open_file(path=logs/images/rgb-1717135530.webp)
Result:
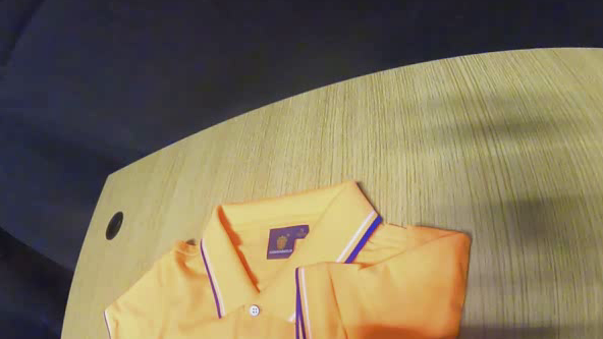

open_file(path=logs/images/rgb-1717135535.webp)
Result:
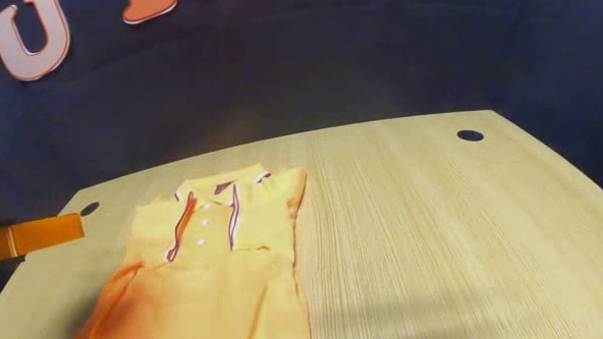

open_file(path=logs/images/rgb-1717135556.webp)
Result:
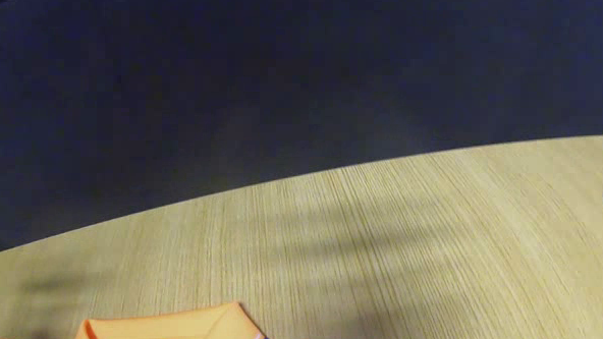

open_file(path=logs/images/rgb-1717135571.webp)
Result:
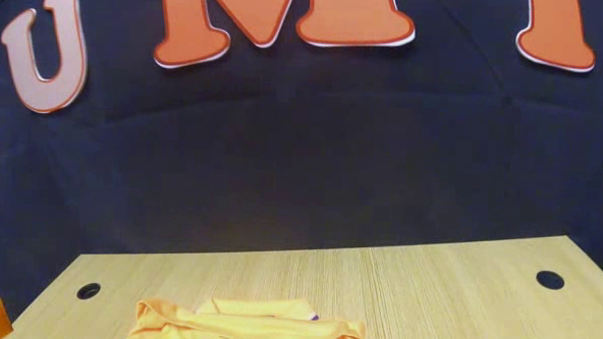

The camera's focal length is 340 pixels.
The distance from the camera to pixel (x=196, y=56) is 418 millimeters.
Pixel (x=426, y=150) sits 452 millimeters from the camera.
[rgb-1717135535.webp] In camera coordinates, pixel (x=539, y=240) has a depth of 305 millimeters.
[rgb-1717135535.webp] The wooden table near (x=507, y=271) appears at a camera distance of 279 millimeters.
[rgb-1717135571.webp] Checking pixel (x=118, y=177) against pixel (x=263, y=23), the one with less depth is pixel (x=263, y=23).
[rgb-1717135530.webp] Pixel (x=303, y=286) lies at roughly 209 millimeters from the camera.
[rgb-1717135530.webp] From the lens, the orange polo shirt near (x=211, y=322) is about 235 millimeters away.
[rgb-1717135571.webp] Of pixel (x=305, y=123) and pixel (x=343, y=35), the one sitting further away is pixel (x=305, y=123).
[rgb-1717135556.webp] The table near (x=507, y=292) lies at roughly 180 millimeters from the camera.
